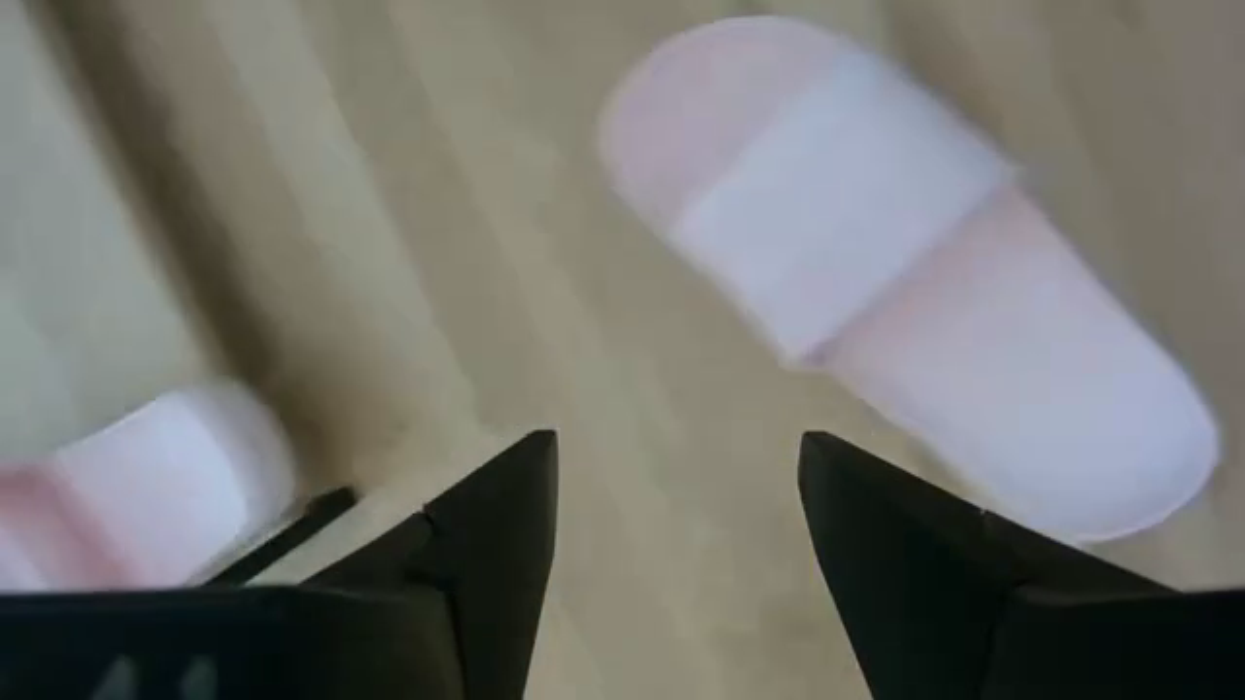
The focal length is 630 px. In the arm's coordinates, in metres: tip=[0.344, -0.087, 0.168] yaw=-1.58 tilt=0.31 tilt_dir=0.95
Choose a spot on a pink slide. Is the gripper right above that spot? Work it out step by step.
Pink slide: pixel (819, 185)
Going straight down, the gripper lands at: (754, 331)
Error right in the picture ≈ 0.024 m
Error up in the picture ≈ 0.058 m
Picture right, in the arm's axes = (cos(yaw), sin(yaw)) = (cos(-1.58), sin(-1.58)) = (-0.009, -1.000)
Picture up, in the arm's axes = (-sin(yaw), cos(yaw)) = (1.000, -0.009)
Move = error right × picture right + error up × picture up = 0.024 × (-0.009, -1.000) + 0.058 × (1.000, -0.009) = (0.058, -0.025) m
Target = tip + move = (0.344, -0.087) + (0.058, -0.025) = (0.402, -0.112) m
Length of the move = √(0.058² + (-0.025)²) = 0.063 m
Lined up (within 0.02 m)? 0.063 ≥ 0.02, so no
